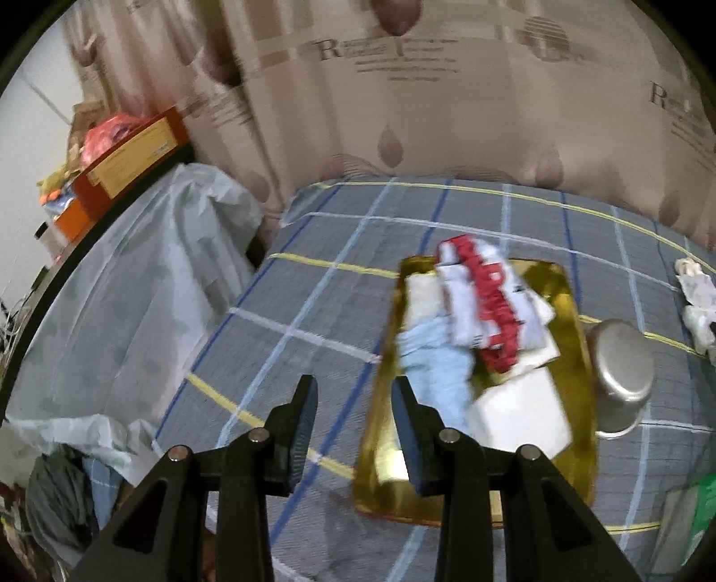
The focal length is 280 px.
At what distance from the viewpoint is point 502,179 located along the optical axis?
1.255 ft

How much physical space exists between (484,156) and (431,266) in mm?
276

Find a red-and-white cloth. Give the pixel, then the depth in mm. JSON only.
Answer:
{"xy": [488, 300], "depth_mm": 199}

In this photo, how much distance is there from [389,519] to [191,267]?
2.291 ft

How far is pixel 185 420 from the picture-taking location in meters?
0.260

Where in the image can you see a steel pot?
(622,363)

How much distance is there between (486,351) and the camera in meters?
0.194

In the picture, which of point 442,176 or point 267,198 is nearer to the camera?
point 442,176

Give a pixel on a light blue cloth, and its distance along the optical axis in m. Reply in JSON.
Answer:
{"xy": [430, 358], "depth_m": 0.204}

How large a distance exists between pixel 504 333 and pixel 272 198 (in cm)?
50.0

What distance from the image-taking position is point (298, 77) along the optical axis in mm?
339

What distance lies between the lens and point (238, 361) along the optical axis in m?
0.297

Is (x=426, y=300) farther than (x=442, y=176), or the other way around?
(x=442, y=176)

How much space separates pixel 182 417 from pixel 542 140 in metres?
0.632

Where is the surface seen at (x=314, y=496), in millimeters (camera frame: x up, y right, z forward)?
(-156, -32, 188)

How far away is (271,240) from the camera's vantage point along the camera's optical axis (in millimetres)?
821

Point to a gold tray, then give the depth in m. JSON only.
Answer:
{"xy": [383, 448], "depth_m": 0.203}

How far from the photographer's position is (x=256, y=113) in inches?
14.06

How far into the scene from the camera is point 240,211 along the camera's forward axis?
0.721m

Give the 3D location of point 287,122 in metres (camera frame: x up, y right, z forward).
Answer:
(0.331, -0.118, 0.398)

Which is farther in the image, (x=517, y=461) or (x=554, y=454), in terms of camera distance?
(x=554, y=454)
